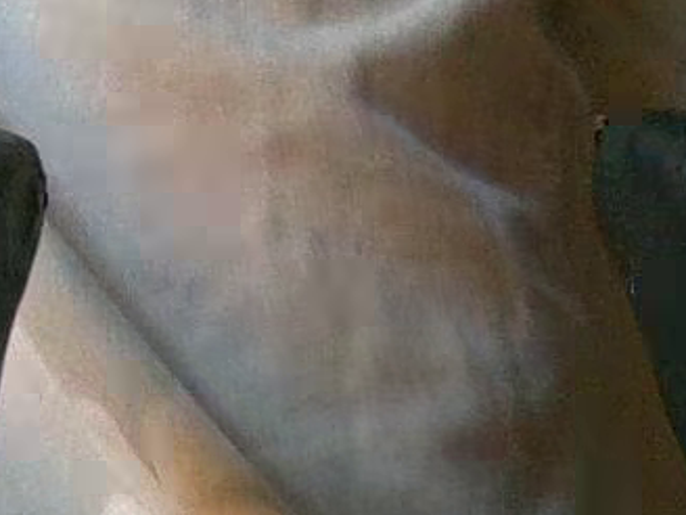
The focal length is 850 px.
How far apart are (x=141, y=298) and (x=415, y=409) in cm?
4.8

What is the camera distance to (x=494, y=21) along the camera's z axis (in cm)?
17.1

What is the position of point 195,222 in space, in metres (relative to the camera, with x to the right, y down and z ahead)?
(-0.025, -0.006, 0.143)

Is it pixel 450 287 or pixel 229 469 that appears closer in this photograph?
pixel 229 469

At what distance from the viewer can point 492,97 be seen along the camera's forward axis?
0.167 metres

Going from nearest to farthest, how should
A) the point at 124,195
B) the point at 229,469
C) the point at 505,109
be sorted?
1. the point at 229,469
2. the point at 124,195
3. the point at 505,109

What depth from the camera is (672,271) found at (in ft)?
0.291

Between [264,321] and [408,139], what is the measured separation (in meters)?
0.042

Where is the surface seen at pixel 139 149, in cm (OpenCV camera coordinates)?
(-3.6, -1.9, 14.6)

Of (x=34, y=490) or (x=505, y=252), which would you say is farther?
(x=505, y=252)

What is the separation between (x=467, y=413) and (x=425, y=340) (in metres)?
0.014

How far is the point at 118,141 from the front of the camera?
0.147 m

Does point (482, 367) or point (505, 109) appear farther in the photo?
point (505, 109)

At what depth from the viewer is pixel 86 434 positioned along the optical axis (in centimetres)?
13.2

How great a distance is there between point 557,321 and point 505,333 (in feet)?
0.052

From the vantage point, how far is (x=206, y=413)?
127mm

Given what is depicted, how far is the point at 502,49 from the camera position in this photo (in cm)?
17.2

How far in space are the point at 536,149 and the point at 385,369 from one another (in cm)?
6.3

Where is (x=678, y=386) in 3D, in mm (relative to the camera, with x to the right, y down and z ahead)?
(35, 13, 89)

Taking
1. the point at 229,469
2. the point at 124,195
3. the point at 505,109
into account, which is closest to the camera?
the point at 229,469

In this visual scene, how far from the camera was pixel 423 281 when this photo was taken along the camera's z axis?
5.79 inches

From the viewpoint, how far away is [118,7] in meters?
0.155

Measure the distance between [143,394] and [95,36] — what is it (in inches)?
2.73
